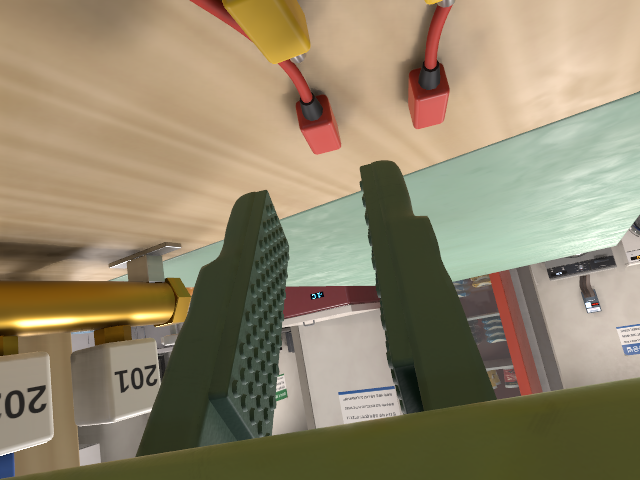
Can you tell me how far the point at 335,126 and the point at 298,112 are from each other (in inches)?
0.65

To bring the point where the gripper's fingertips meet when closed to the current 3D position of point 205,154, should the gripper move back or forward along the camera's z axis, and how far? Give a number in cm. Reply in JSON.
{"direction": "forward", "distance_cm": 5.8}

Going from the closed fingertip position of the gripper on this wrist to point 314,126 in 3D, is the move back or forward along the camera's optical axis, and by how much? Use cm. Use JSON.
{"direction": "forward", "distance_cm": 2.3}

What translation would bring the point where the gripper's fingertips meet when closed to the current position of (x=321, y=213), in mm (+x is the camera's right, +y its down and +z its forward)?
(0, -3, 194)

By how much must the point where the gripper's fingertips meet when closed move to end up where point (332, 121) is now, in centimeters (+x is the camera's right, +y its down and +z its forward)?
(0.4, -2.7, 2.4)

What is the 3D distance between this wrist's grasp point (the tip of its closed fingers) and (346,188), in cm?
14.7

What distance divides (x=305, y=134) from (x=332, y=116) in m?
0.01

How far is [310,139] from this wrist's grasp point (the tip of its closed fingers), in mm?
39

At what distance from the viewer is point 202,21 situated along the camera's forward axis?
0.12 meters

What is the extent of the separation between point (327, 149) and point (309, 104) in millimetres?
34

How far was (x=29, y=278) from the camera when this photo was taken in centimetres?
36.7

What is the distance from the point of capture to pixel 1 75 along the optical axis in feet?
0.42

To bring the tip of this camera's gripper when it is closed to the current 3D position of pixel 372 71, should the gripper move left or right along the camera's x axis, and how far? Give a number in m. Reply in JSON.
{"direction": "right", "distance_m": 0.018}

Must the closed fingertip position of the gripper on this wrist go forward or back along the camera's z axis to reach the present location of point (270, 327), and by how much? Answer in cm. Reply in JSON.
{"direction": "back", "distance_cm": 4.2}

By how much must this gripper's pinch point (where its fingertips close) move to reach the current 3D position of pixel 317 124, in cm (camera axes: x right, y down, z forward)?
(-0.2, -2.6, 2.3)

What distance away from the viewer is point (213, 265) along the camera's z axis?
0.10 meters

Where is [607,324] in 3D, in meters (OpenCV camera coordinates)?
(3.093, 0.909, 4.797)

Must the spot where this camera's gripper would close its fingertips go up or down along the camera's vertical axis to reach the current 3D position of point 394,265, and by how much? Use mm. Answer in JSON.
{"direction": "down", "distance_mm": 22}

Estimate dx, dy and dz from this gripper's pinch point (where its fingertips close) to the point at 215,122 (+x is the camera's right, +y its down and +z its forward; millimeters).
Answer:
(-42, -29, 31)

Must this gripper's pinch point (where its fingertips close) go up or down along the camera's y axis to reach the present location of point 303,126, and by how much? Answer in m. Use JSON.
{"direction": "up", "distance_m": 0.025}
